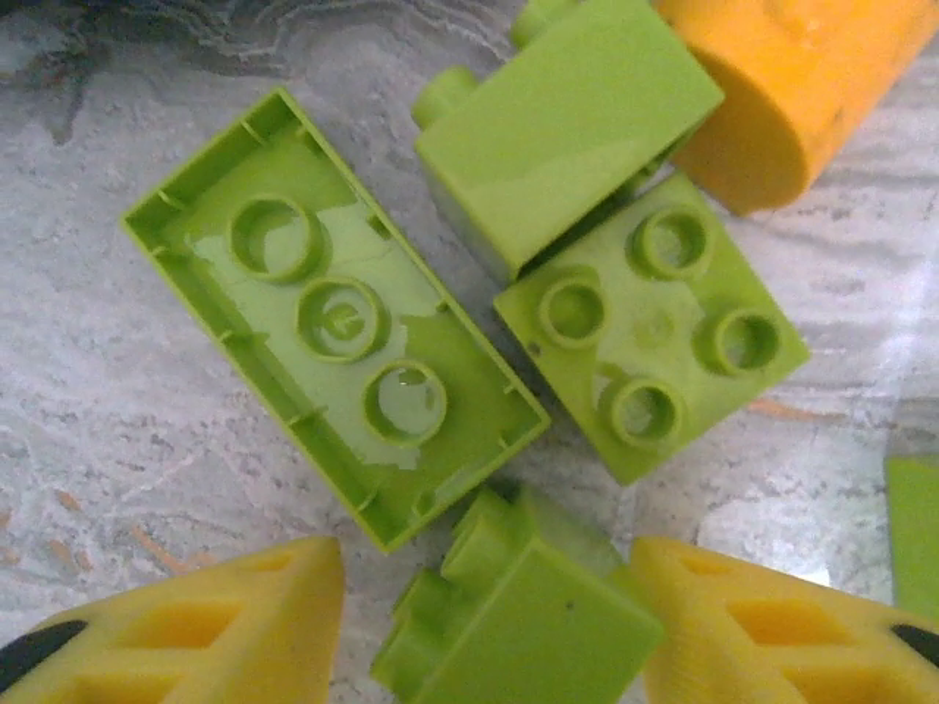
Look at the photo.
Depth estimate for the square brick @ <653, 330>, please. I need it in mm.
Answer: I'd estimate 76 mm.
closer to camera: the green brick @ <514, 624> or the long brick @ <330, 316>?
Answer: The green brick is nearer the lens.
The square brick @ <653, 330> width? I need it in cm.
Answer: 3.1 cm wide.
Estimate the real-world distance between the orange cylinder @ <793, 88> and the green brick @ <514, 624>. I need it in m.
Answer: About 0.071 m.
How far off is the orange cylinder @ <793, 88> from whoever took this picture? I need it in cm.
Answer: The orange cylinder @ <793, 88> sits about 6.7 cm away.
